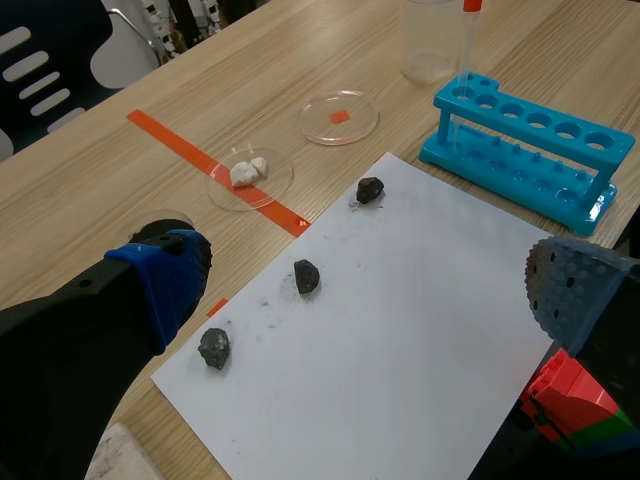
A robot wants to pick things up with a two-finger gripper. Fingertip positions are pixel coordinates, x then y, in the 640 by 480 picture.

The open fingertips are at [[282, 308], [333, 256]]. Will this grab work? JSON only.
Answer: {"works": true}

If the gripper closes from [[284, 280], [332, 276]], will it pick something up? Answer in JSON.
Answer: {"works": true}

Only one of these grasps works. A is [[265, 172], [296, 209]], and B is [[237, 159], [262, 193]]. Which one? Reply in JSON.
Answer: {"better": "B", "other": "finger_hits_object"}

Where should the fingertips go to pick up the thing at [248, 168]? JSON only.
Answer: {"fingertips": [[223, 187], [275, 162]]}

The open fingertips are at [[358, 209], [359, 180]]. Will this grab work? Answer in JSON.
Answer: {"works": true}

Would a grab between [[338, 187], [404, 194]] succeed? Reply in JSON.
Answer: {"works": true}

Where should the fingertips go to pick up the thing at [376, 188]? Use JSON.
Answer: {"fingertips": [[366, 214], [368, 175]]}

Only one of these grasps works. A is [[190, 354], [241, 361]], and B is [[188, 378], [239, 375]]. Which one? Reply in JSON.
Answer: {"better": "A", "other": "slips"}

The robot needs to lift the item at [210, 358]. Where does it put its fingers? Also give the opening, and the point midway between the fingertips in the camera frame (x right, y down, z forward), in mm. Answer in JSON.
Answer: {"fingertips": [[194, 351], [243, 350]], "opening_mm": 38, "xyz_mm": [-80, 78, 297]}

